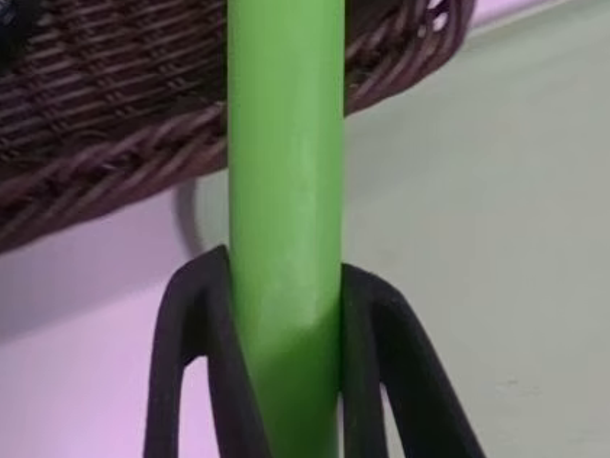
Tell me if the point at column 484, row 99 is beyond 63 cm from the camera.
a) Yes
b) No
b
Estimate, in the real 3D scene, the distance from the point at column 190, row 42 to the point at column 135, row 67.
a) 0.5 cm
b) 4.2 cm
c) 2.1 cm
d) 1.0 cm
c
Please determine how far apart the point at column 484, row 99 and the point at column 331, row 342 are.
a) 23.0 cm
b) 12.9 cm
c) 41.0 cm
a
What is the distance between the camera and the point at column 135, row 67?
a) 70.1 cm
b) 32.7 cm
b
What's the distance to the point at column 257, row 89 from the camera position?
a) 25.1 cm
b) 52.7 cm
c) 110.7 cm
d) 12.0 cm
d
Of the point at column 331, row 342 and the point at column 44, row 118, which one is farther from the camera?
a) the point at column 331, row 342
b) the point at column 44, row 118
b
